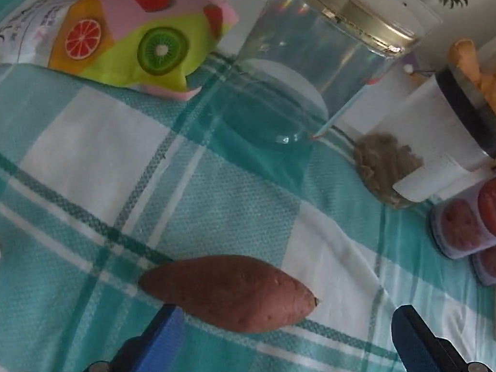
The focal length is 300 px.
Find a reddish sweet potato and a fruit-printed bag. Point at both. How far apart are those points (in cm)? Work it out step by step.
Reddish sweet potato: at (228, 292), depth ≈ 12.7 cm
Fruit-printed bag: at (136, 33), depth ≈ 14.1 cm
Gap across the image ≈ 16.7 cm
Depth gap = 14.1 - 12.7 = 1.4 cm
Straight-line distance = sqrt(gap across the image^2 + depth gap^2) = sqrt(16.7^2 + 1.4^2) = 16.8 cm
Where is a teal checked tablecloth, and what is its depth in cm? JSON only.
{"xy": [107, 177], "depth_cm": 14.5}
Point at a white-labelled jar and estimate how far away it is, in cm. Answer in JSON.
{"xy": [443, 139], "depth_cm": 18.6}
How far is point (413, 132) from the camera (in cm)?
20.3
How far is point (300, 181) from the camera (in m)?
0.209
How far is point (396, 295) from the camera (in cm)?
21.9
